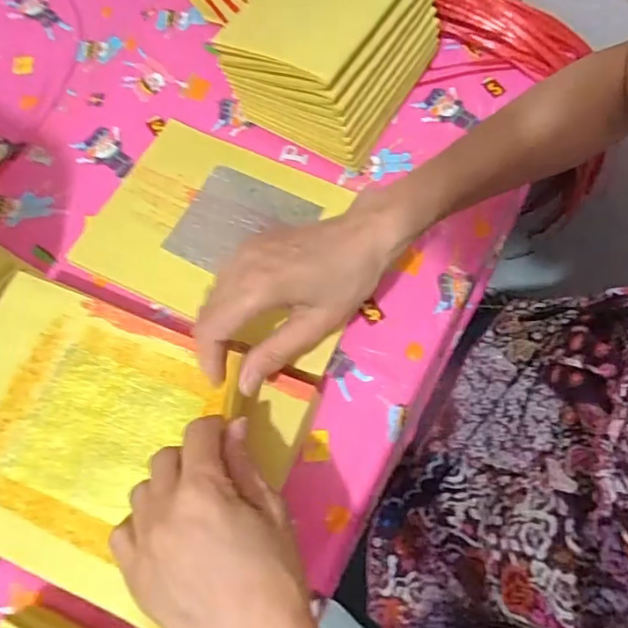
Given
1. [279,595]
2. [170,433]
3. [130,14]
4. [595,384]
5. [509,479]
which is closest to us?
[279,595]

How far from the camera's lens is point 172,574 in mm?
282

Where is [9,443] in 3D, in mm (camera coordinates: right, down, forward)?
(-198, 82, 391)

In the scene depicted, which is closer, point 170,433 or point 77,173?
point 170,433

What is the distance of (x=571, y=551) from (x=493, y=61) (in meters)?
0.41

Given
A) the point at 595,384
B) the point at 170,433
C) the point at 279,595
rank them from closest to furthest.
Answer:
the point at 279,595 → the point at 170,433 → the point at 595,384

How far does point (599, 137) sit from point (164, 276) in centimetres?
33.5

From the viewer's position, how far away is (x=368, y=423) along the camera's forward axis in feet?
1.39

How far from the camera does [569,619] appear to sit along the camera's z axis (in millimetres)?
408

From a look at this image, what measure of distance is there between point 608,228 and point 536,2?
393 millimetres

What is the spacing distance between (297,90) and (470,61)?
197 millimetres

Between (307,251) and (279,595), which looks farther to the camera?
(307,251)

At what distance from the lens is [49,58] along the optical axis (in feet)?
1.81

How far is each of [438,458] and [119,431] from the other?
0.34 metres

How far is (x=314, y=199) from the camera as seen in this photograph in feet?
1.54

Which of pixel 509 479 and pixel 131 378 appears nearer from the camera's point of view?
pixel 131 378

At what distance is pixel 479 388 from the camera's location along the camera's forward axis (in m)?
0.57

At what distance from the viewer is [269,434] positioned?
0.40 metres

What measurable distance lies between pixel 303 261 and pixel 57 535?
22.8 centimetres

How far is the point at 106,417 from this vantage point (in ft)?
1.30

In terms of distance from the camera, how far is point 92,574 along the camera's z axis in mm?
366

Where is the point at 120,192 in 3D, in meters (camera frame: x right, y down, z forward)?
(-0.165, -0.106, 0.485)

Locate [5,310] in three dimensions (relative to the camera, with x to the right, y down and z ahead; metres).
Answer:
(-0.221, -0.005, 0.420)
